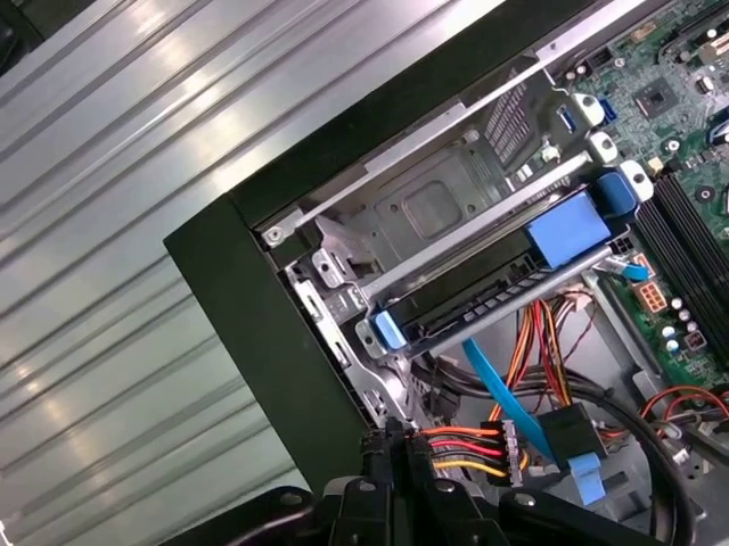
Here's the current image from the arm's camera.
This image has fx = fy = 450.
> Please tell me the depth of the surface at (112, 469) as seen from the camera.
39.2 cm.
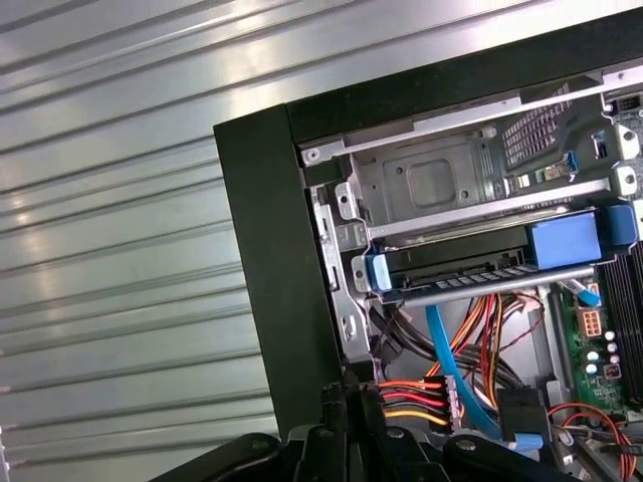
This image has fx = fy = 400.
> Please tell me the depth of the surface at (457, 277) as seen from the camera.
19.4 cm.
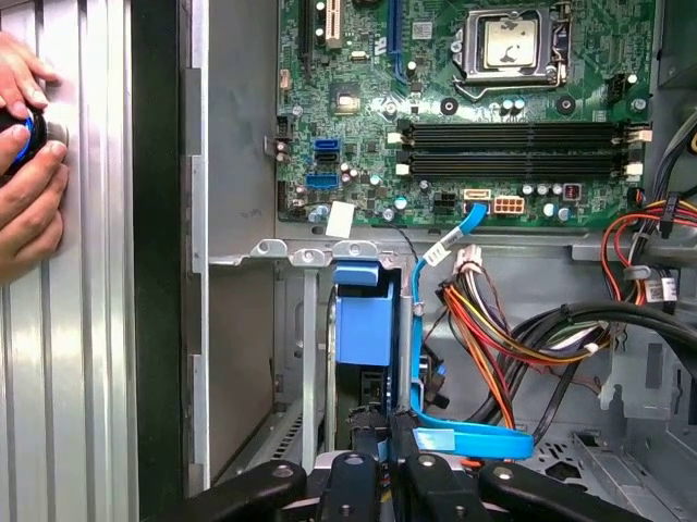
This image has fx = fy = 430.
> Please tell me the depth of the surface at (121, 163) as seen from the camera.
35.5 cm.
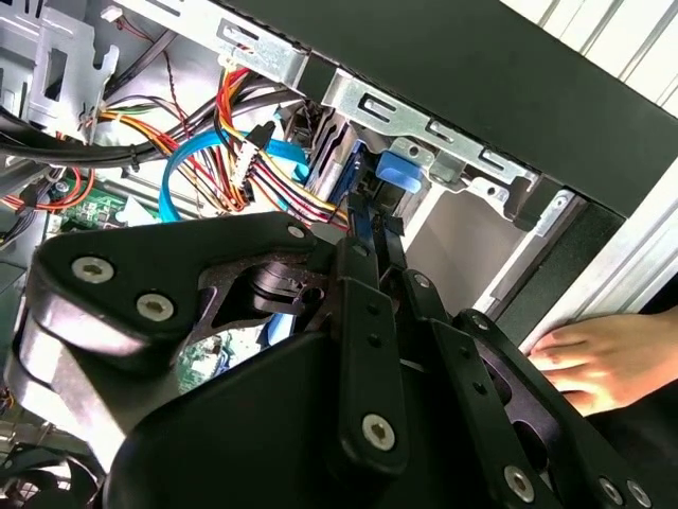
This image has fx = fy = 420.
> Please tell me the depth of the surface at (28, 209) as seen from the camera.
25.8 cm.
